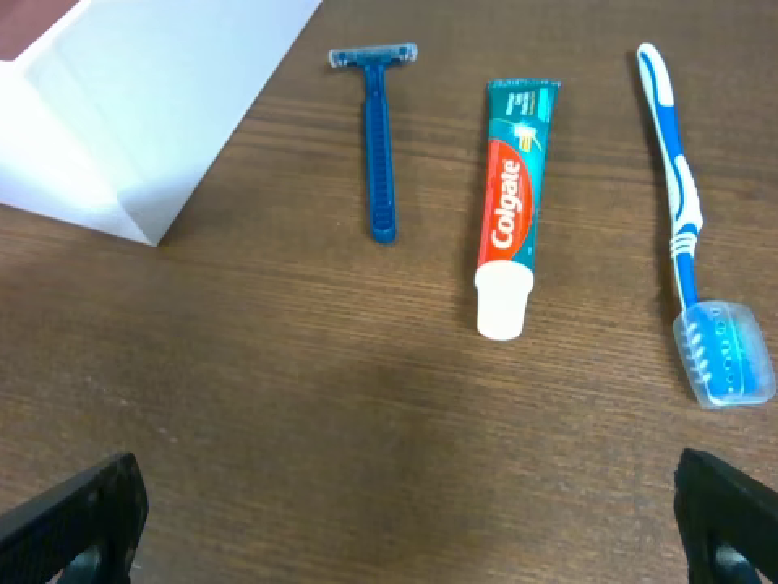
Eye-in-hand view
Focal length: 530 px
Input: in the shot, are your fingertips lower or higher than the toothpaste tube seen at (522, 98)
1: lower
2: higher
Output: 1: lower
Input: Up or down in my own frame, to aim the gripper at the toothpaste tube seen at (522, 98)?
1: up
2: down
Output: 1: up
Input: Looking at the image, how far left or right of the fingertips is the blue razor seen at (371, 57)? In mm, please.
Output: 15 mm left
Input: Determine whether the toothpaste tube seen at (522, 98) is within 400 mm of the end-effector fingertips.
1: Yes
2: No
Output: 1: Yes
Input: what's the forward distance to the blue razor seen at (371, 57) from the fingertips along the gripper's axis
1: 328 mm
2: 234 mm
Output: 2: 234 mm
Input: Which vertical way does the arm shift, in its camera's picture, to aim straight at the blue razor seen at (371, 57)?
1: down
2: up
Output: 2: up
